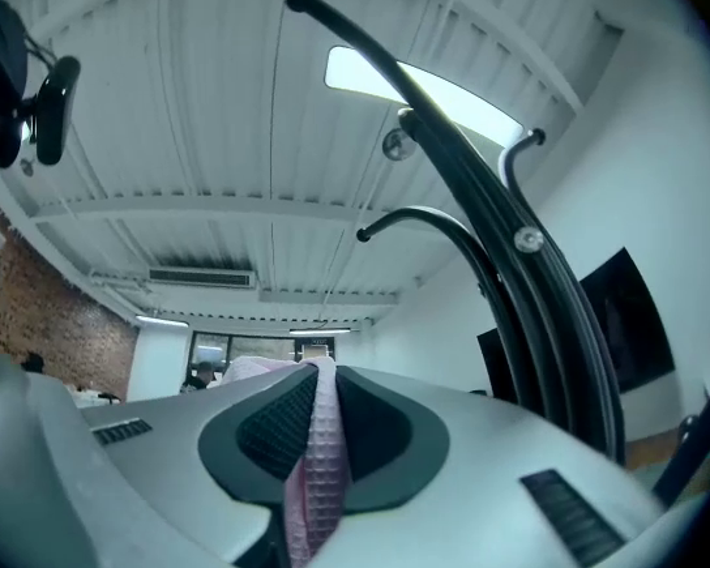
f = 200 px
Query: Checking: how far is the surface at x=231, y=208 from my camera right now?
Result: 1.33 m
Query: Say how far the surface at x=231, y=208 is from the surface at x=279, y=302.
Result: 1.88 m
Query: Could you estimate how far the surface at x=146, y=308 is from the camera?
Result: 2.79 m
